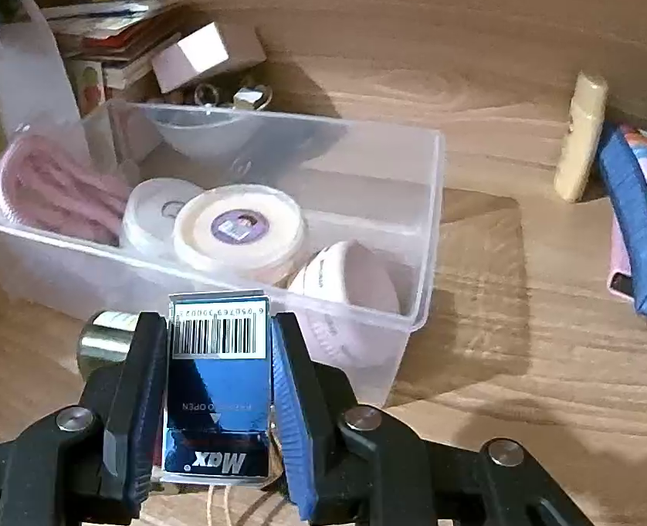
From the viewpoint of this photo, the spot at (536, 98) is 361 mm away.
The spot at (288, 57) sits 398 mm from the camera.
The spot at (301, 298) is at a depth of 189 mm.
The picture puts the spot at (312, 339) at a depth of 211 mm.
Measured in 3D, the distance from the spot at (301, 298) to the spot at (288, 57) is 287 mm.
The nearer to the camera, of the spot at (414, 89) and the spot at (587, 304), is the spot at (587, 304).
